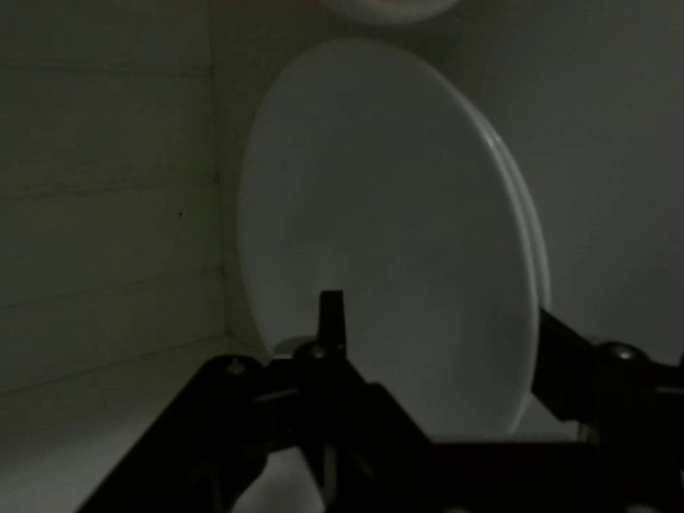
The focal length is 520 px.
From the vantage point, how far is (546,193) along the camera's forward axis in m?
0.171

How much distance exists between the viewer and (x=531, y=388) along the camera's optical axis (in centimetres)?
14.7

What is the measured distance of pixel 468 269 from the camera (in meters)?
0.174

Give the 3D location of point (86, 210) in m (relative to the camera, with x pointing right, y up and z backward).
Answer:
(-0.143, 0.026, -0.289)

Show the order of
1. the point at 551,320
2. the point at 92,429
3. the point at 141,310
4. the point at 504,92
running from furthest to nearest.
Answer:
1. the point at 141,310
2. the point at 92,429
3. the point at 504,92
4. the point at 551,320

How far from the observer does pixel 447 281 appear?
181 millimetres

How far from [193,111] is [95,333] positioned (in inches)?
5.76

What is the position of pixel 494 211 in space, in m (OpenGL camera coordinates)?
(0.047, 0.014, -0.163)

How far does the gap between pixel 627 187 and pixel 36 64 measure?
26.5 cm

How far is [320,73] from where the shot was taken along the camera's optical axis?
7.66 inches

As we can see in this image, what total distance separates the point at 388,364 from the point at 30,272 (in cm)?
20.3

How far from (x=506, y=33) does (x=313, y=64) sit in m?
0.069

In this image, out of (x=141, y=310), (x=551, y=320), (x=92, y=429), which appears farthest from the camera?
(x=141, y=310)

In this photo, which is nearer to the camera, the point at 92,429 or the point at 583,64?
the point at 583,64

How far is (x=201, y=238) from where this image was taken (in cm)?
34.0

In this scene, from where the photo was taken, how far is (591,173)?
0.160 m

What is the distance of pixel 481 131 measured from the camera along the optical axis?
6.32 inches

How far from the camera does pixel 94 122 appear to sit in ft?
0.917

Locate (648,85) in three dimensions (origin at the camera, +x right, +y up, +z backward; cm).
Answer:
(8.4, 4.7, -14.6)

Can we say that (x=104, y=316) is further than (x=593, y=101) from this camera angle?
Yes

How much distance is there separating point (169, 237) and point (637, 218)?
0.851ft

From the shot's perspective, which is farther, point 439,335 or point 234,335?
point 234,335

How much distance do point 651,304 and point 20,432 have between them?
0.286 metres
